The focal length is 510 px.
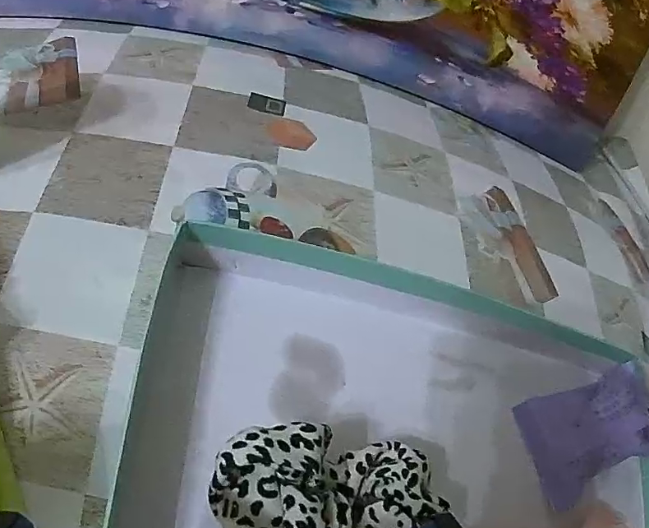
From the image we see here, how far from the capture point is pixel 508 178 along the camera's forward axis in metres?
0.388

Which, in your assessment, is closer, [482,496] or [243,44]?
[482,496]

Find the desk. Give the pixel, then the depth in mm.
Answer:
(92, 178), 252 mm

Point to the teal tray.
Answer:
(135, 441)

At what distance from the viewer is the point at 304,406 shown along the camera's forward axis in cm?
21.1

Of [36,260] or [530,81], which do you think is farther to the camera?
[530,81]

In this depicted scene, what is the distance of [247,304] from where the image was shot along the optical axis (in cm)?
23.2

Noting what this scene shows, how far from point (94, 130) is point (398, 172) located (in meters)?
0.193

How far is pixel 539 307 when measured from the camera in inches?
12.31

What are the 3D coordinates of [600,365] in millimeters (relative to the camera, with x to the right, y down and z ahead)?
(182, 53, 288)

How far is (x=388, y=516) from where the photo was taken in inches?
6.55

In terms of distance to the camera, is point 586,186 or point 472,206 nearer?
point 472,206

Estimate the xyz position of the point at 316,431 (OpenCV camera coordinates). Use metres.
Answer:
(-0.002, 0.058, 0.168)

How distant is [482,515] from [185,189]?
22.5 centimetres

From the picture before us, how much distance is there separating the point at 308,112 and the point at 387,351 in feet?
0.602

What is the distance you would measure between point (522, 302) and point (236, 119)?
21.4 cm

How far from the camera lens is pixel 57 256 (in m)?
0.217

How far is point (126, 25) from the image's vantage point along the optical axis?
14.13 inches

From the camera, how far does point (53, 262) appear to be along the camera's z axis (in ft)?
0.701
